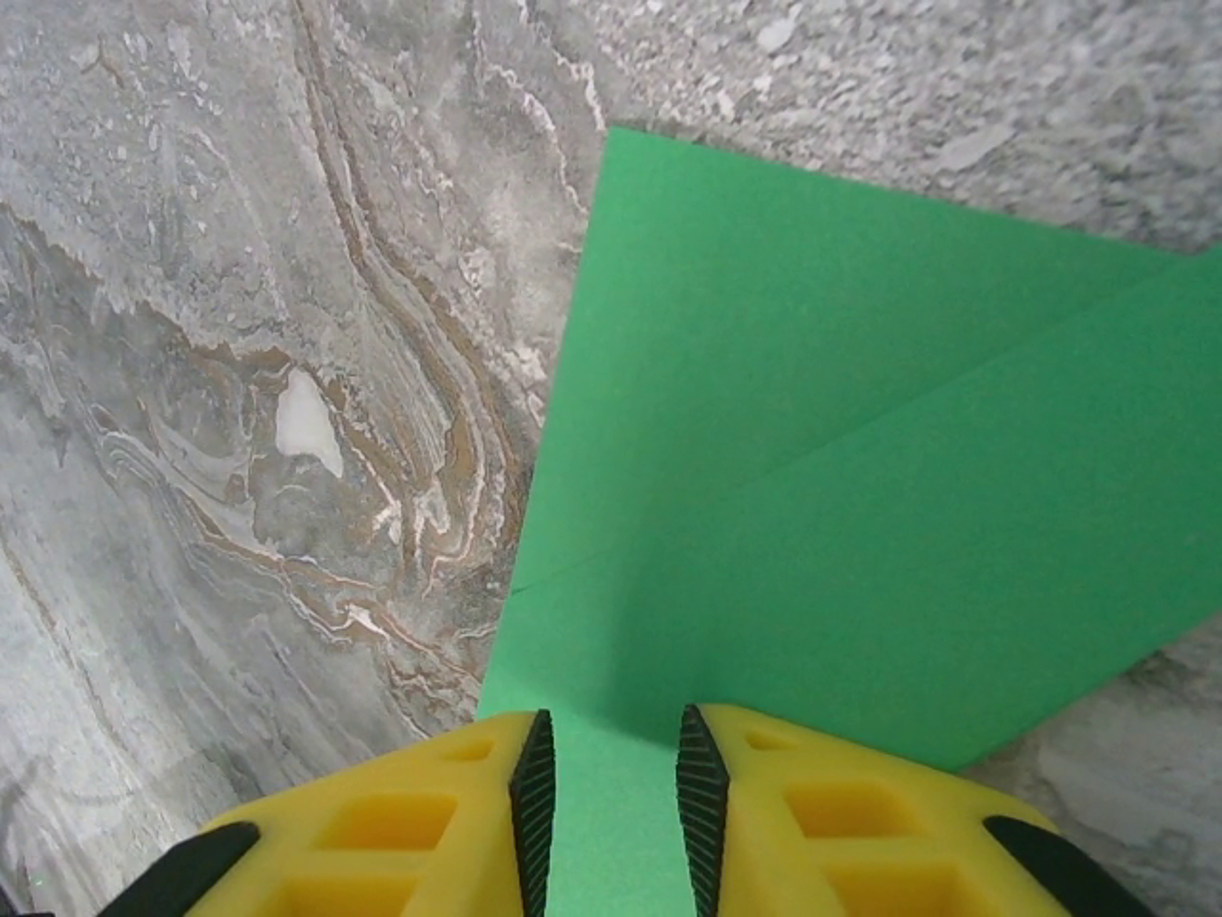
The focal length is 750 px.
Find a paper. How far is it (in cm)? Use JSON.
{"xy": [881, 482], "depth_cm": 7.6}
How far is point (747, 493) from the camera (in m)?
0.085
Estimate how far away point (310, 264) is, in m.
0.127
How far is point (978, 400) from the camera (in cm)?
6.9
